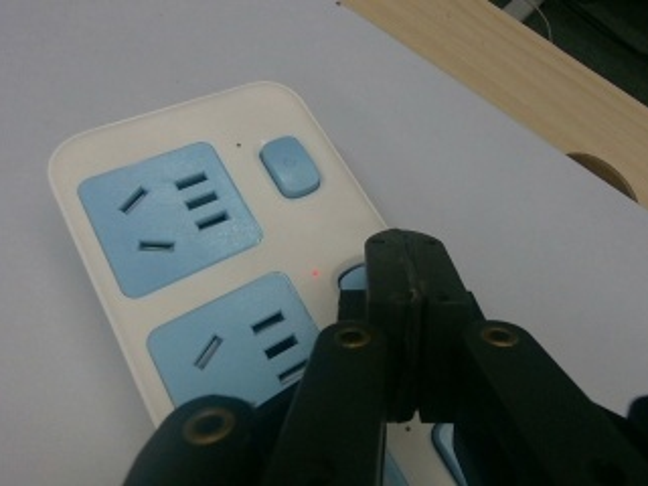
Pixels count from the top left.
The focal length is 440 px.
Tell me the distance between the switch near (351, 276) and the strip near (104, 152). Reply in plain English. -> About 0.070 m.
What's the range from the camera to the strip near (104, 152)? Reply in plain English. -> 0.117 m from the camera.
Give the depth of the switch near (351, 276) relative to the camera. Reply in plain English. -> Roughly 0.111 m.
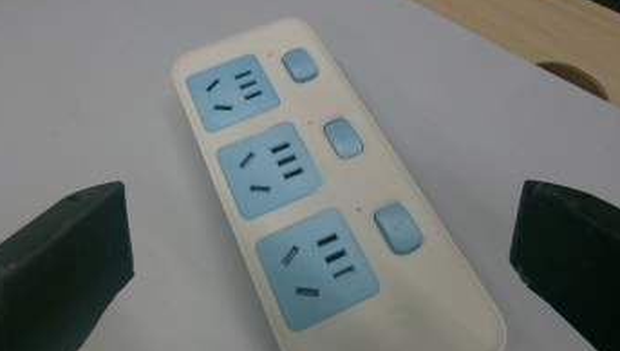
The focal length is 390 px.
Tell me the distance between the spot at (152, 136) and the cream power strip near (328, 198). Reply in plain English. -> About 0.102 m.
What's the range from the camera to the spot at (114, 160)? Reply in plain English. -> 0.189 m from the camera.
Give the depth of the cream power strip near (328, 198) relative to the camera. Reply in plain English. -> Roughly 0.149 m.
